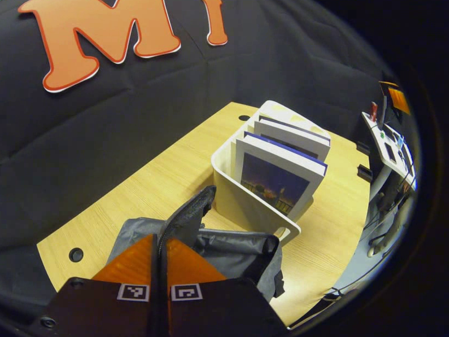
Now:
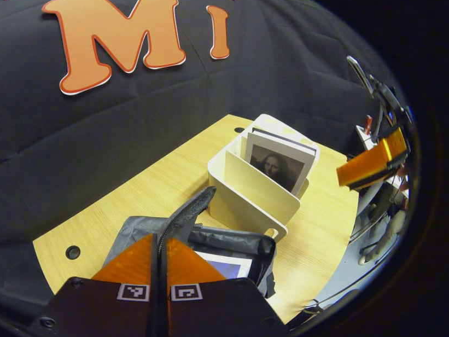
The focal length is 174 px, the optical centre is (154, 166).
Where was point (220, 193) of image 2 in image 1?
[228, 188]
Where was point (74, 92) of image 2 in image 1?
[59, 89]
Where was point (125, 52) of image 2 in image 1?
[112, 42]
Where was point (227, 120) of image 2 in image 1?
[231, 108]
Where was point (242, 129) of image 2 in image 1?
[247, 117]
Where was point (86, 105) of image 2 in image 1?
[74, 102]
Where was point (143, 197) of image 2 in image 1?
[145, 194]
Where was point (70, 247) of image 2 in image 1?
[73, 249]
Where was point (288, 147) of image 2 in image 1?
[298, 136]
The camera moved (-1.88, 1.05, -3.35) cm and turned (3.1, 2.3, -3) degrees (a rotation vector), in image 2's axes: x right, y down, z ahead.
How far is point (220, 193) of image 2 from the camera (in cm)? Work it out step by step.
Match in image 1: (228, 188)
Lens distortion: too large to triangulate
Depth ≈ 36.9 cm
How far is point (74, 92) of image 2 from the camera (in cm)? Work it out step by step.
Match in image 1: (59, 89)
Lens distortion: too large to triangulate
Depth ≈ 31.5 cm
